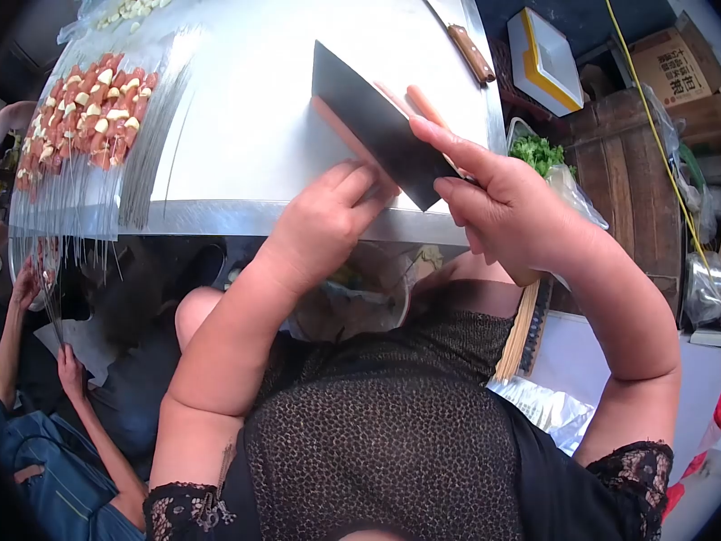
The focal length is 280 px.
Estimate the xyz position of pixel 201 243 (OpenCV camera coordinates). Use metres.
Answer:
(-0.477, -0.076, 0.730)

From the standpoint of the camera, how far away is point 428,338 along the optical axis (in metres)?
0.46

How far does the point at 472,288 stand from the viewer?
0.45m

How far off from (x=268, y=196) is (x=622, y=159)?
40.68 inches

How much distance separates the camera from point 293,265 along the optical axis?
0.780 feet

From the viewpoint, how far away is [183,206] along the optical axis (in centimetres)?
25.5

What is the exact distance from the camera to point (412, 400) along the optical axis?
22.8 cm

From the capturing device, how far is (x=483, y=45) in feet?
1.08

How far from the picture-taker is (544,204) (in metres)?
0.14

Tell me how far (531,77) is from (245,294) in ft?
2.95

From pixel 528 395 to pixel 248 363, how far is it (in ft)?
2.86

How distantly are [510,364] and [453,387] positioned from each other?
0.61m

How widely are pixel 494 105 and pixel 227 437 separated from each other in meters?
0.55

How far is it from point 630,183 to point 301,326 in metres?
1.05

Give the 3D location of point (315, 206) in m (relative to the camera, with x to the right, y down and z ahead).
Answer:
(-0.039, -0.054, 0.229)

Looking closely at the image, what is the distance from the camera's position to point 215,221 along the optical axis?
0.864 ft

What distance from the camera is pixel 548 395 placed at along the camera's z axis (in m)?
0.67

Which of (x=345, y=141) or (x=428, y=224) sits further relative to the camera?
(x=428, y=224)

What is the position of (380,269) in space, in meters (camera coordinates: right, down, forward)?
(0.047, -0.003, 0.667)
